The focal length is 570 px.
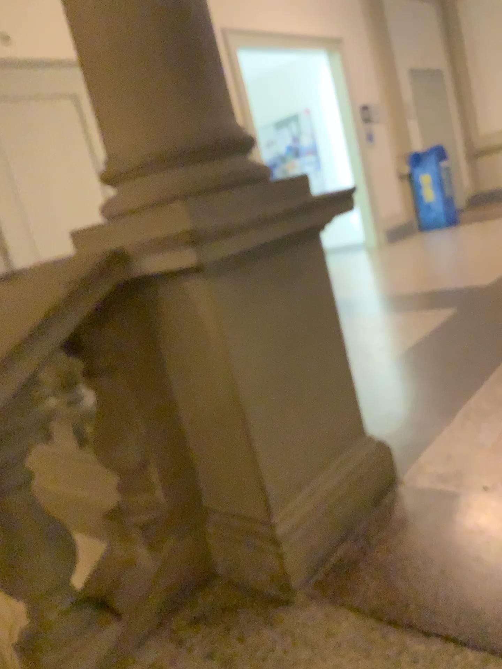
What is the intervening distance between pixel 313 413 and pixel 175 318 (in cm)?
46

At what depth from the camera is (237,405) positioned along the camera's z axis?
1.35 metres

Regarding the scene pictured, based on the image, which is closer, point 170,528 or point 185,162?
point 185,162

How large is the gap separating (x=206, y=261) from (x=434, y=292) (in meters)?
3.20

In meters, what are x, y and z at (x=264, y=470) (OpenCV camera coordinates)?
(0.03, 0.35, 1.38)

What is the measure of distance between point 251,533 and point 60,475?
0.98 metres

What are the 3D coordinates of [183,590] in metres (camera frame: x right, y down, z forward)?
(-0.17, 0.67, 1.46)

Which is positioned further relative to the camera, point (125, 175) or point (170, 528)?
point (170, 528)

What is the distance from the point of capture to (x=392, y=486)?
1754 mm

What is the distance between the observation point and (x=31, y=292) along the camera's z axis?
51.6 inches

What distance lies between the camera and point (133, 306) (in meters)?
1.40

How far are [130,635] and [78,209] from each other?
3.45 metres

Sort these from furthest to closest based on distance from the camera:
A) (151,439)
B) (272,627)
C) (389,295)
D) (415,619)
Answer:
1. (389,295)
2. (151,439)
3. (272,627)
4. (415,619)

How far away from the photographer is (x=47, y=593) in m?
1.25

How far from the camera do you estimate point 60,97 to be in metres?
4.13

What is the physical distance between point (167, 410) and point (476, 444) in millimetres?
1022

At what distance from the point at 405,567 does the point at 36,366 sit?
0.97 meters

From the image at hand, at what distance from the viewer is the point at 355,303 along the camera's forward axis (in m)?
4.27

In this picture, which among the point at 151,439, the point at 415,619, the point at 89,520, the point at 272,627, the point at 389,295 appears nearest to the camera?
the point at 415,619

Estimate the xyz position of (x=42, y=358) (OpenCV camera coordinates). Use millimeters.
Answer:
(-421, 62, 1155)

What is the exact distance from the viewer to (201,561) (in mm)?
1512

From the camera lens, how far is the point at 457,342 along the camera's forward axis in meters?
2.88

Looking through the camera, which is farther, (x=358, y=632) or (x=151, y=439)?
(x=151, y=439)
